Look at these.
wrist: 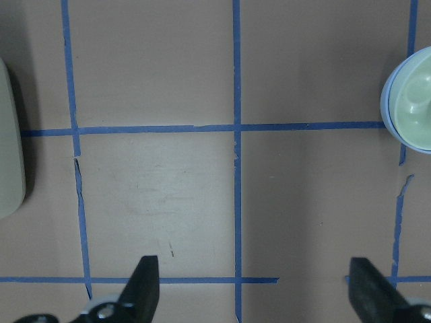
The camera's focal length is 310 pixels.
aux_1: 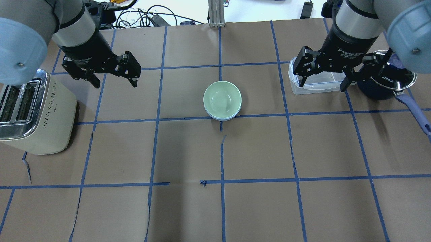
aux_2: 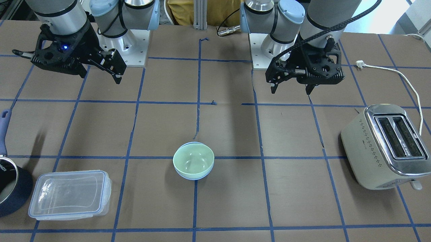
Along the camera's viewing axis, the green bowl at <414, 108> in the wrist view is 429 mm out.
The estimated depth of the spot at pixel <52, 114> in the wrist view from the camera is 470 mm.
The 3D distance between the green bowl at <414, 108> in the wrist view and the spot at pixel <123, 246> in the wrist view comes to 474 mm.
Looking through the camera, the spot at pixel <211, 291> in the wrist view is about 504 mm away.
